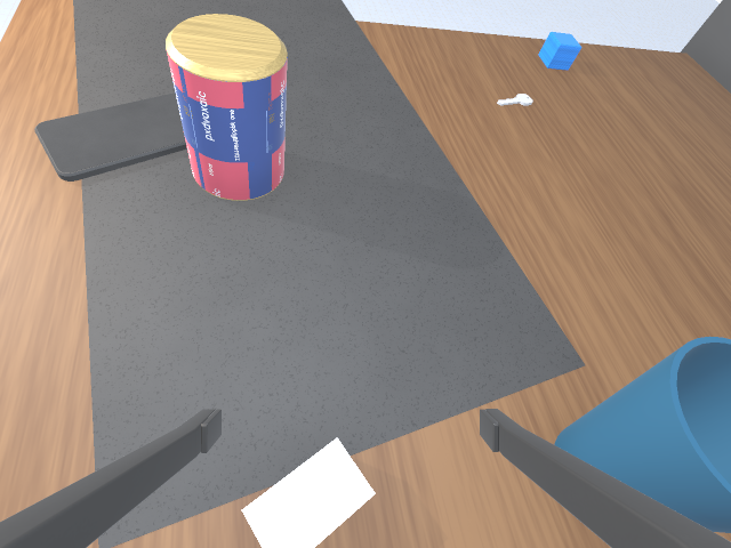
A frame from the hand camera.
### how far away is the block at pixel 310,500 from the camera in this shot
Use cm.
20.1 cm

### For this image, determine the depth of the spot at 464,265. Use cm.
33.8 cm

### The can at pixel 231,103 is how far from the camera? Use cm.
25.7 cm

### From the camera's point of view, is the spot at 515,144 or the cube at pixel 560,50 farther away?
the cube at pixel 560,50

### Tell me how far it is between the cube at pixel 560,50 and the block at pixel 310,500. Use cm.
60.0 cm

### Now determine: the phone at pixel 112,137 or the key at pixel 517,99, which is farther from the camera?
the key

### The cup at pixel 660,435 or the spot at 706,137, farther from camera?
the spot at 706,137

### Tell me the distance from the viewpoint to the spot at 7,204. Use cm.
29.2 cm

